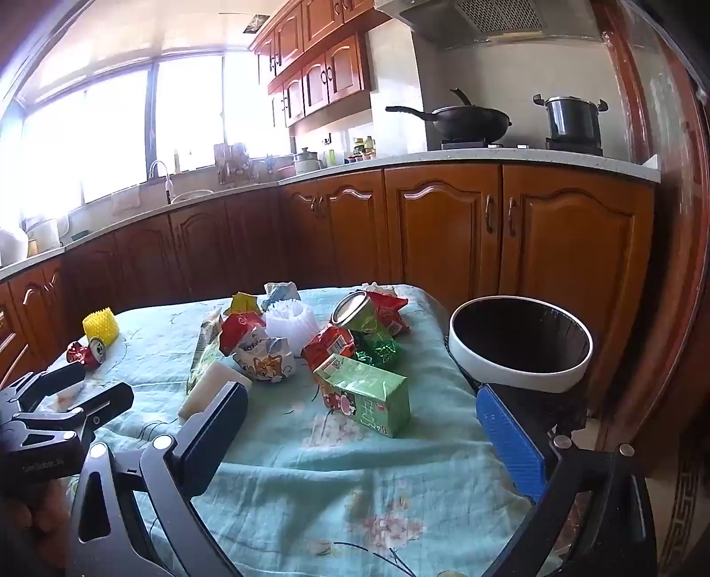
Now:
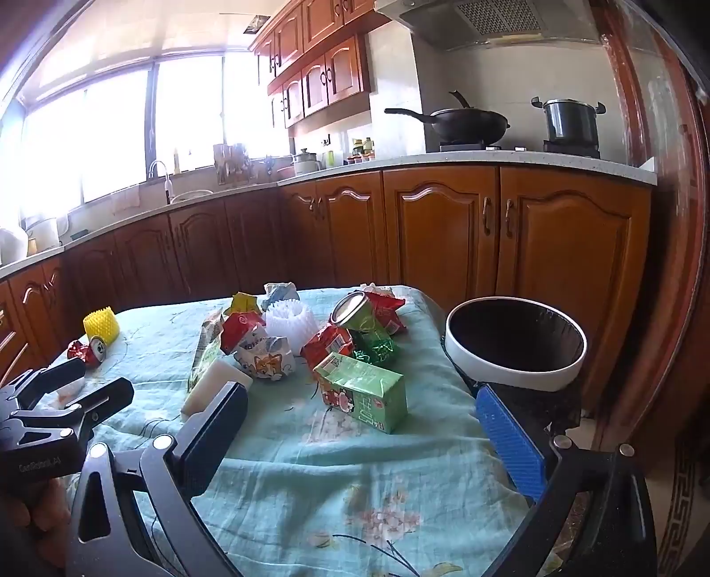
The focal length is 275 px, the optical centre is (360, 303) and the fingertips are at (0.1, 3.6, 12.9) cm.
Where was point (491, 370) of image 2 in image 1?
[496, 371]
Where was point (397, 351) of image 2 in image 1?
[400, 352]
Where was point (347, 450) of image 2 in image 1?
[348, 455]
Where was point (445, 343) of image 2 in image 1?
[449, 343]
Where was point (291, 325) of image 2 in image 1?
[292, 326]
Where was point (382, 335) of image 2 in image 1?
[384, 336]
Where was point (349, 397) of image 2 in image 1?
[350, 400]
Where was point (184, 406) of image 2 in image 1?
[182, 408]
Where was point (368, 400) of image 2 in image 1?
[370, 403]
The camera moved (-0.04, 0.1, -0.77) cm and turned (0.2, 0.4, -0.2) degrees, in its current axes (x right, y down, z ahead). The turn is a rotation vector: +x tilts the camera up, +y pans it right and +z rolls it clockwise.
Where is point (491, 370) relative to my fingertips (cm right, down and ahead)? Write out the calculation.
Same point in image 1: (496, 371)
Lens distortion: too large to triangulate
Estimated depth ≈ 25.3 cm
Right of the camera ≈ 13.5 cm
Down from the camera ≈ 6.8 cm
From the fingertips = (right, down, depth) - fingertips = (13.5, 6.8, 25.3) - (0.1, 3.6, 12.9) = (13.4, 3.2, 12.4) cm
Would the fingertips close on that exact spot? no
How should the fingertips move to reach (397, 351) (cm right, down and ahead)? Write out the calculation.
Same point in image 1: (400, 352)
Lens distortion: small
With the camera's turn undone = (400, 352) rotated by (-0.2, -0.4, 0.2) degrees = (398, 353)
Parallax in y = 353 - 351 = 2 px, too small to triangulate
Estimated depth ≈ 30.4 cm
Right of the camera = (x - centre x) * depth / focal length = (397 - 360) * 30.4 / 275 = 4.1 cm
Down from the camera = (y - centre y) * depth / focal length = (351 - 303) * 30.4 / 275 = 5.3 cm
From the fingertips = (right, down, depth) - fingertips = (4.1, 5.3, 30.4) - (0.1, 3.6, 12.9) = (4.0, 1.7, 17.5) cm
Would the fingertips close on that exact spot? no
